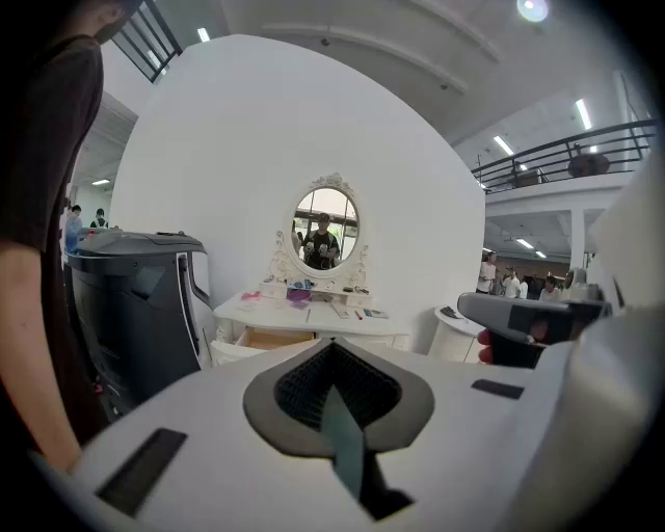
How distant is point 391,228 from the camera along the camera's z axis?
3.560 feet

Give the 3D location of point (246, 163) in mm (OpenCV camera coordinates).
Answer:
(-578, -694, 885)

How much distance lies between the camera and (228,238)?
93.3cm

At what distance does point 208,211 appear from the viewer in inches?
34.88

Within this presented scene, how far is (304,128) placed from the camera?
2.962 feet

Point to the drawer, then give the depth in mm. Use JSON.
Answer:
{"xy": [273, 340], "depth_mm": 717}

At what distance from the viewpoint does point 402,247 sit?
3.669 ft

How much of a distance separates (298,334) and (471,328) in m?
1.15

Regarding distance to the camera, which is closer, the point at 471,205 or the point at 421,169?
the point at 421,169

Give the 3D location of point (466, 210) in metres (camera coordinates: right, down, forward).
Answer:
(1.320, -0.539, 1.218)

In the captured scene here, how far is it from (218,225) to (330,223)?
76.8 centimetres

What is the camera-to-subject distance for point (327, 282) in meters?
1.06

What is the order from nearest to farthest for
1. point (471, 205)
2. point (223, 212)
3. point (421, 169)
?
point (223, 212), point (421, 169), point (471, 205)

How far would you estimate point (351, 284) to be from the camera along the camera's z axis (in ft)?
3.56

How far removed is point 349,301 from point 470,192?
165.0cm

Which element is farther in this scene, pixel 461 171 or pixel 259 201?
pixel 461 171

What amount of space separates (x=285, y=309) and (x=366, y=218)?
2.557 feet

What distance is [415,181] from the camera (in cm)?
108.0
